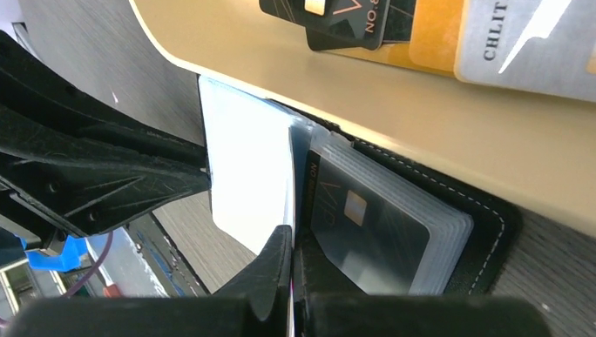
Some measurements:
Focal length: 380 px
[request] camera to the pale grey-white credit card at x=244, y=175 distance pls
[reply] 18.7 centimetres from the camera.
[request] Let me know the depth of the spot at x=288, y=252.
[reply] It's roughly 11.2 centimetres from the lens.
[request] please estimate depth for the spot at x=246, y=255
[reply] I'd estimate 24.1 centimetres.
